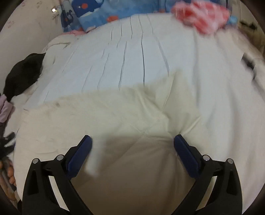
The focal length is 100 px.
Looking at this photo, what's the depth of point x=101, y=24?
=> 591 mm.
